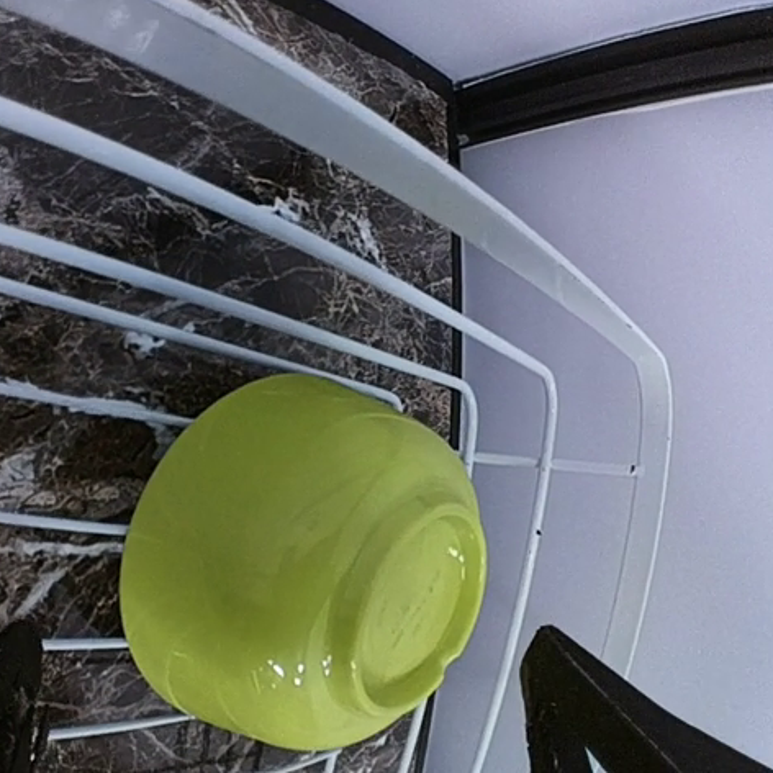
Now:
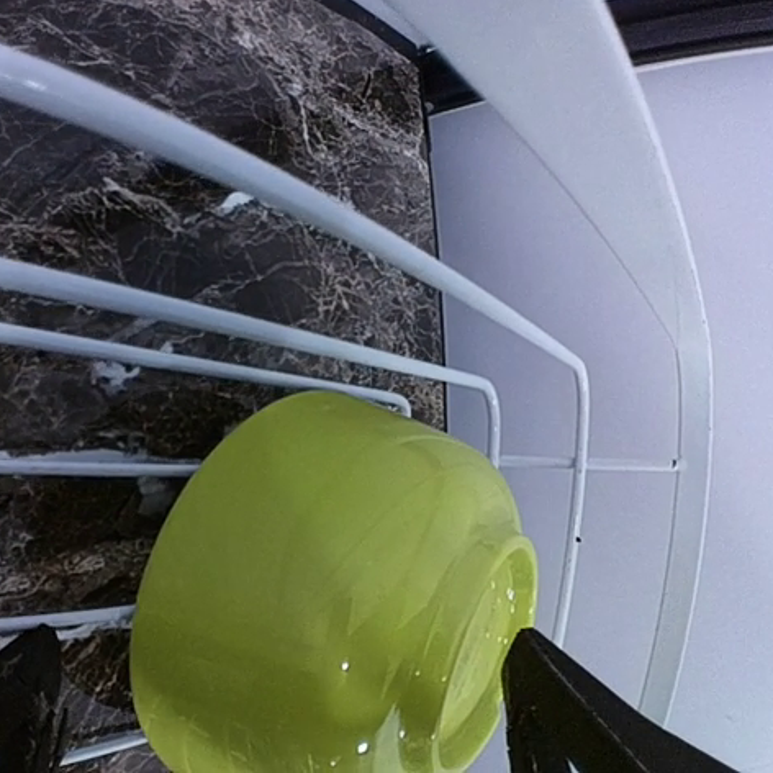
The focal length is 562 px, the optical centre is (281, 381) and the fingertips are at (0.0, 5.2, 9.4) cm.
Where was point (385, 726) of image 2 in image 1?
[311, 647]
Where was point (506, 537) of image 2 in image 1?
[440, 503]
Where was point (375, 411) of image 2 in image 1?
[353, 395]
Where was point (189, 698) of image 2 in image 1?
[163, 615]
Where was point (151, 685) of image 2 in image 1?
[135, 600]
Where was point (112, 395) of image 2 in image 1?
[140, 359]
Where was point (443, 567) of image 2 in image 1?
[376, 517]
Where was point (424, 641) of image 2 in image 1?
[349, 573]
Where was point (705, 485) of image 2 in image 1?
[661, 490]
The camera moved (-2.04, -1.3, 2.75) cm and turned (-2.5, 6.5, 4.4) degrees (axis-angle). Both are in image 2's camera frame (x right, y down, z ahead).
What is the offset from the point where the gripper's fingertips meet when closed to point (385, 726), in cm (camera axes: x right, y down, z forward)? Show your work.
Match in image 1: (311, 647)
Lens distortion: too large to triangulate
Depth by eye ≈ 8.2 cm
Right of the camera ≈ 1.8 cm
Down from the camera ≈ 5.8 cm
From the fingertips = (right, down, depth) − fingertips = (1.8, 5.8, 8.2) − (0.0, 5.2, 9.4) = (1.8, 0.6, -1.2) cm
Between the fingers? yes
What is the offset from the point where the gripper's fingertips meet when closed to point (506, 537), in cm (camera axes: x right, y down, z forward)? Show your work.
Match in image 1: (440, 503)
Lens distortion: too large to triangulate
Depth by eye ≈ 10.7 cm
Right of the camera ≈ 4.7 cm
Down from the camera ≈ 3.2 cm
From the fingertips = (right, down, depth) − fingertips = (4.7, 3.2, 10.7) − (0.0, 5.2, 9.4) = (4.7, -2.0, 1.3) cm
Between the fingers? no
